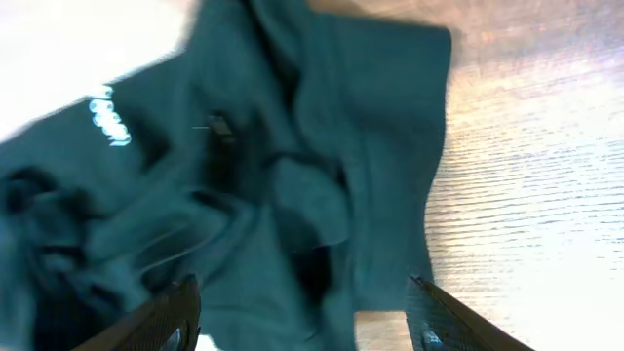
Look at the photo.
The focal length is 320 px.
What's the left-right separation from the fingertips to the fabric at <235, 171> in centimeters? Answer: 5.0 cm left, roughly.
From the camera, how far is the fabric at <235, 171> in centimeters? Answer: Depth: 21.0 cm.
